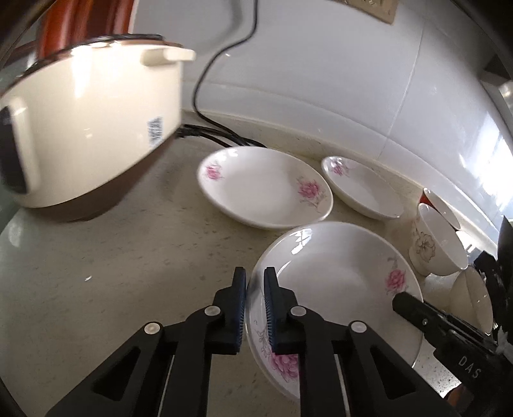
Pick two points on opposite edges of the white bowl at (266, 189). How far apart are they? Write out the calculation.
Real size: about 14.1 cm
Edges: (196, 174), (333, 202)
Size in the image = sqrt((333 - 196)^2 + (202 - 174)^2) = 140 px
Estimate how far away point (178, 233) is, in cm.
15.9
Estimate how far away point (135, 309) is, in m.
0.106
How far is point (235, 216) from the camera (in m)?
0.166
